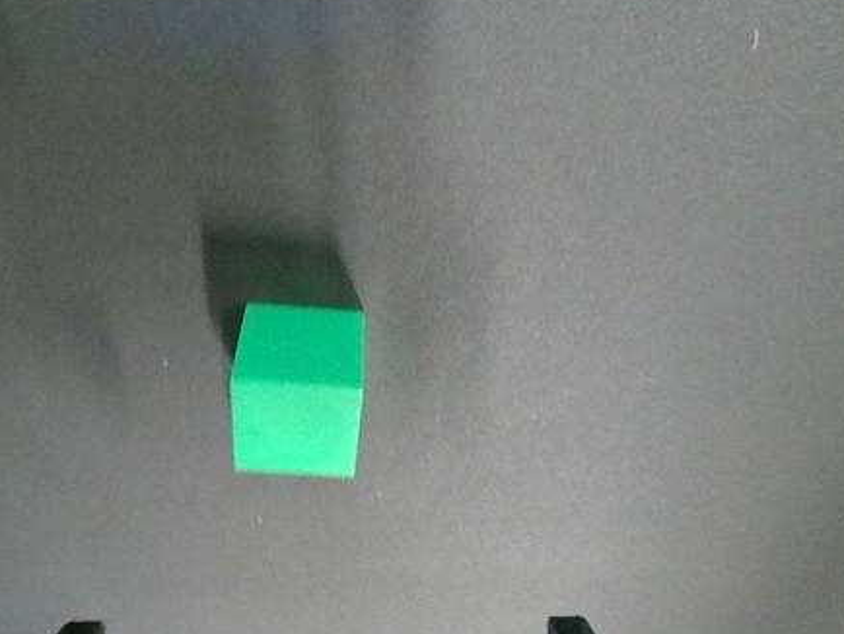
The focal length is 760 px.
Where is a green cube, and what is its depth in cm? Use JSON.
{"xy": [296, 386], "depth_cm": 19.6}
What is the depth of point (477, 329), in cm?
22.5
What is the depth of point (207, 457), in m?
0.262
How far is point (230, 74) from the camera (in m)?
0.174
